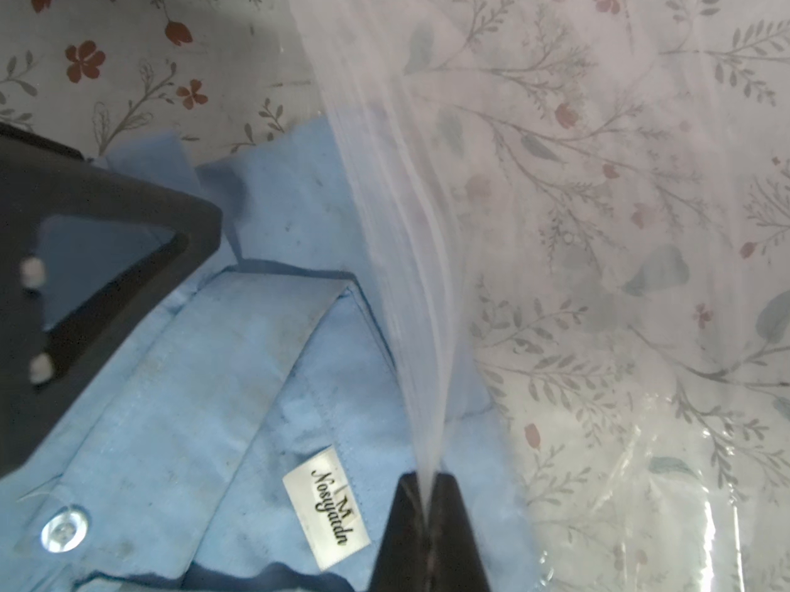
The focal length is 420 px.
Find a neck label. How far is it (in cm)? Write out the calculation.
Position in the image: (329, 508)
Edge pixels: (307, 460), (347, 556)
Span in pixels = √((347 - 307)² + (556 - 460)²) = 104 px
Real span ≈ 3.6 cm
Depth = focal length · real span / span in pixels = 420 · 3.6 / 104 = 14.5 cm
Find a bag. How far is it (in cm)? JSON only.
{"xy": [677, 218], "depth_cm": 19.9}
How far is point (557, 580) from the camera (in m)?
0.178
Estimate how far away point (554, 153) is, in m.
0.196
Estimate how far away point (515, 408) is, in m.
0.183
